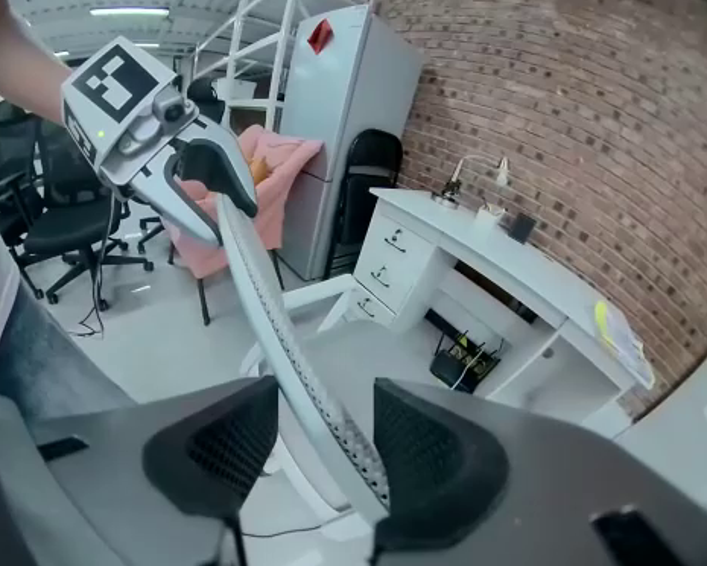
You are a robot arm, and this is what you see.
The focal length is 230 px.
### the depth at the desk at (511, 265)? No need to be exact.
28 inches

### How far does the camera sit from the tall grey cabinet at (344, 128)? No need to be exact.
37 inches

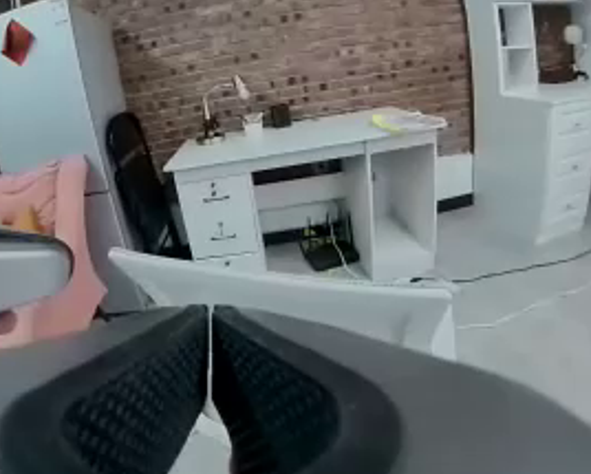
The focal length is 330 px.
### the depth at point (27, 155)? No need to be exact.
44 inches

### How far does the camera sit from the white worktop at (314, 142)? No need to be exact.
56 inches

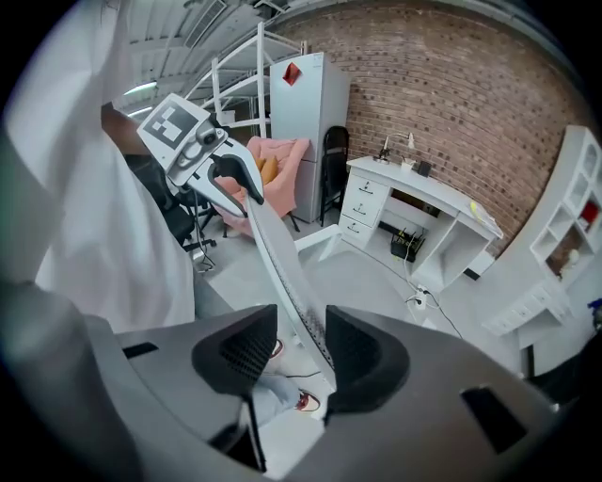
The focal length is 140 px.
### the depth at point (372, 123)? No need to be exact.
43 inches

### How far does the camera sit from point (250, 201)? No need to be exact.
8 inches

